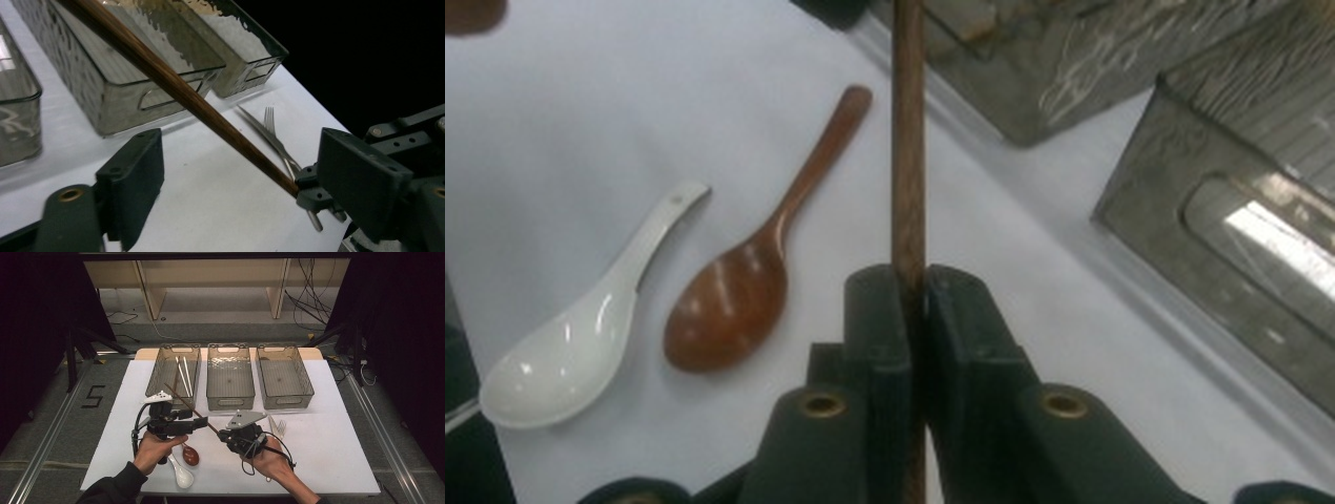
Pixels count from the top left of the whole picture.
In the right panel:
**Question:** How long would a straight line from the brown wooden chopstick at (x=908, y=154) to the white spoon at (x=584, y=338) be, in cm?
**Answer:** 18.0 centimeters

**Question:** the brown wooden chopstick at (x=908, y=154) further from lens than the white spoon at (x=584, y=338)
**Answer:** no

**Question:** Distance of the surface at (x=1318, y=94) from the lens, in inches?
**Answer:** 13.0 inches

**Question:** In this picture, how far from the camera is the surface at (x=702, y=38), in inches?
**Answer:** 13.4 inches

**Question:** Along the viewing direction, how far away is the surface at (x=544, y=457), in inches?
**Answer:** 7.8 inches

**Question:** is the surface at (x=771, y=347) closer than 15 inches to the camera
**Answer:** yes

